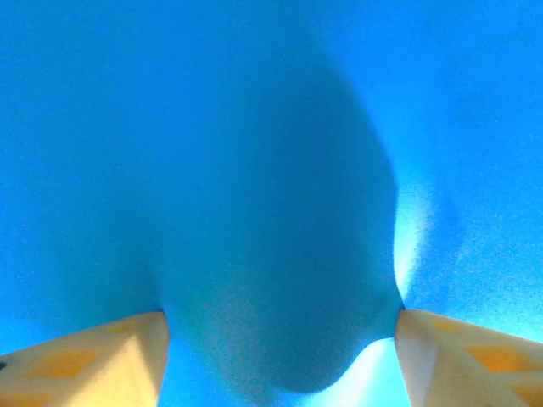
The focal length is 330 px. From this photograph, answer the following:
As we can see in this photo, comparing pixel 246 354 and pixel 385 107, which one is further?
pixel 246 354

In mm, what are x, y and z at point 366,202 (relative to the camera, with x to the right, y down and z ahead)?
(21, 0, 77)

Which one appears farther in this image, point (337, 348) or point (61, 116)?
point (337, 348)

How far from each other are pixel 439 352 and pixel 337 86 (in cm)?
5.9

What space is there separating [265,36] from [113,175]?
0.044 meters

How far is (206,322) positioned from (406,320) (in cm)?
5.4

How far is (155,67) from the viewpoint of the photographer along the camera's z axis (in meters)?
0.064

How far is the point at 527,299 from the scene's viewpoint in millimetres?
90

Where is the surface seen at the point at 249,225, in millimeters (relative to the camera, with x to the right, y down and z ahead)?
(-6, 5, 79)

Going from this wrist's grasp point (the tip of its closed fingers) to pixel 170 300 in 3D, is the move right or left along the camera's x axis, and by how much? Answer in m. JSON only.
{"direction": "left", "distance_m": 0.029}

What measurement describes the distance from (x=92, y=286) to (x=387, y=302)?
7.9 cm

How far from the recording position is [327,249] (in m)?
0.082

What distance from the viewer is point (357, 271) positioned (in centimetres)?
8.5

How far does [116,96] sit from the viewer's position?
6.6cm

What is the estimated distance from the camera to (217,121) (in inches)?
2.70

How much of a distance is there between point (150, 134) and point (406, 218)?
61mm

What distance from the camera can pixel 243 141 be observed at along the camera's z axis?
7.0 centimetres

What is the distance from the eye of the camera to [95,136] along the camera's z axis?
7.0 centimetres

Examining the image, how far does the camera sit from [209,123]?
0.225 ft

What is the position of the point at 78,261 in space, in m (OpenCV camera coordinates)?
(-0.050, 0.015, 0.084)

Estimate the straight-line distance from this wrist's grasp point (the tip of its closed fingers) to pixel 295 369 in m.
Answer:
0.018

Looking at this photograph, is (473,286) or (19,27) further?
(473,286)

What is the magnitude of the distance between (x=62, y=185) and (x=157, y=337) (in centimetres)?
4.4

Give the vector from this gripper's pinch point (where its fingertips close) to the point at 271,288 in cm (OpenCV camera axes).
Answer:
(-0.2, -1.3, -0.5)

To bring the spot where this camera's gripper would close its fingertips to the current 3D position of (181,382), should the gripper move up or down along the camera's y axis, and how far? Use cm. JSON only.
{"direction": "down", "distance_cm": 2.1}
